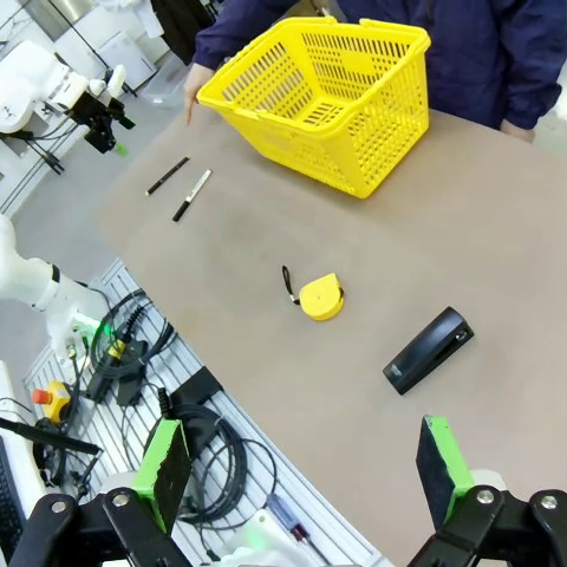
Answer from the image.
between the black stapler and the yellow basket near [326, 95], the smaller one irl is the black stapler.
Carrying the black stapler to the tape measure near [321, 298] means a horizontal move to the left in the frame.
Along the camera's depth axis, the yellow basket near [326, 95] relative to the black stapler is farther.
